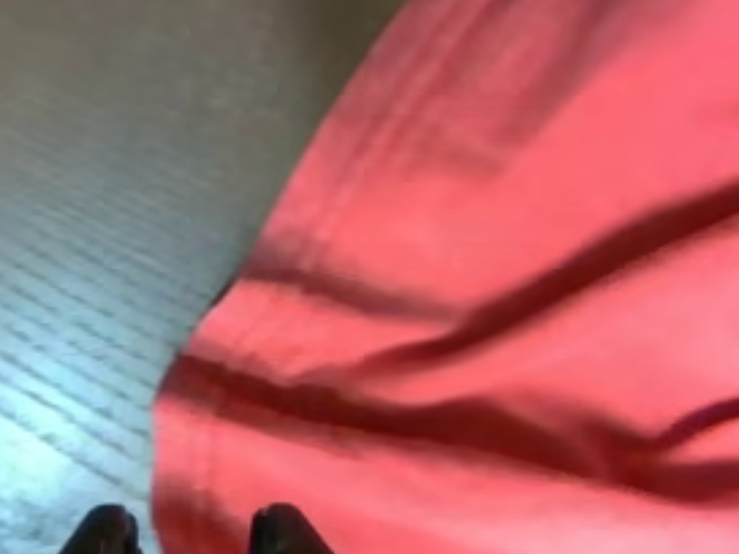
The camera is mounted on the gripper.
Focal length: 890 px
Along the camera's viewing axis, the spot at pixel [474, 118] is 255 millimetres out.
The range from the camera to the spot at pixel [264, 88] is 246 millimetres.
From the viewpoint of this photo, the spot at pixel [550, 539] is 277 millimetres away.
The range from the camera to the spot at pixel [417, 452] is 266 millimetres.
